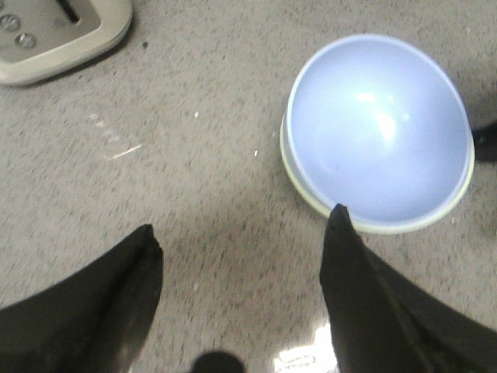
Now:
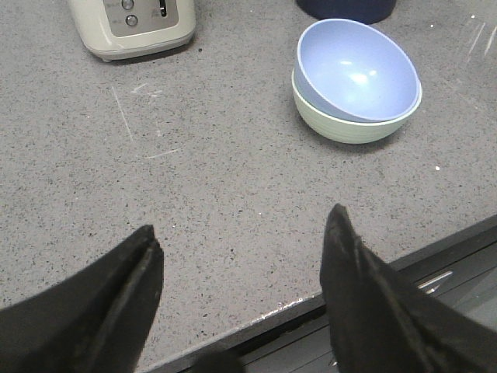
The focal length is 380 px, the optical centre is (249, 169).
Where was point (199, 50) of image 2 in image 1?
[144, 44]
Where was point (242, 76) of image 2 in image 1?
[210, 92]
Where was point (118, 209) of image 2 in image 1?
hidden
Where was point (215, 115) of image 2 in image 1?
[177, 172]
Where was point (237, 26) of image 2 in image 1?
out of view
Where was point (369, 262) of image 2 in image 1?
on the gripper
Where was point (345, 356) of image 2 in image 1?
on the gripper
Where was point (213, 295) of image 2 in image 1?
out of view
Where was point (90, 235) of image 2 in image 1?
out of view
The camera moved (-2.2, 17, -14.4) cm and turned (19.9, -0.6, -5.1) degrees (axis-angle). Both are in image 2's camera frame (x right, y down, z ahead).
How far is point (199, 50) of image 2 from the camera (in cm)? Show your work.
Same point in image 1: (144, 44)
Lens distortion: small
Without the rotation = (144, 44) rotated by (-19.9, 0.6, 5.1) degrees = (159, 172)
Shift in y = 172 - 50 = 122 px
Pixels from centre = 172 - 169 = 3 px
Depth = (focal length × move down - pixels from centre × move ahead) / shift = (380 × 17 - 3 × (-14.4)) / 122 = (6460 - (-43.2)) / 122 = 6503.2 / 122 = 53.3 cm
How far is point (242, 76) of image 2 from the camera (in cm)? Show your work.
Same point in image 1: (210, 92)
Lens distortion: small
Without the rotation = (210, 92) rotated by (-19.9, 0.6, 5.1) degrees = (215, 222)
Shift in y = 222 - 76 = 146 px
Pixels from centre = 222 - 169 = 53 px
Depth = (focal length × move down - pixels from centre × move ahead) / shift = (380 × 17 - 53 × (-14.4)) / 146 = (6460 - (-763.2)) / 146 = 7223.2 / 146 = 49.5 cm
